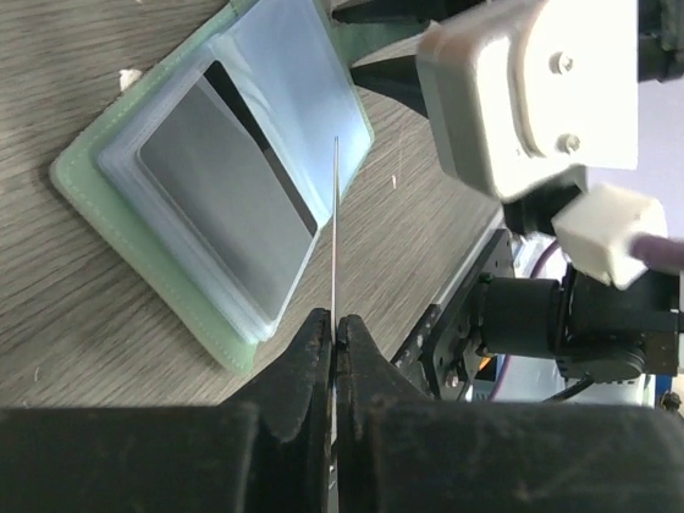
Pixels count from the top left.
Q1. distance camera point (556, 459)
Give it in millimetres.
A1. 32

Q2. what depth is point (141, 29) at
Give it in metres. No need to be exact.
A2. 0.17

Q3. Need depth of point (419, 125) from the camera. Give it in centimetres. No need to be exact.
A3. 35

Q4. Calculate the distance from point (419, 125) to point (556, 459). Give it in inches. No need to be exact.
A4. 13

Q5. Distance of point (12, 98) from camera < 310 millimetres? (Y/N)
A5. Y

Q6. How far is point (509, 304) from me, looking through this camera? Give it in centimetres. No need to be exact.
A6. 40

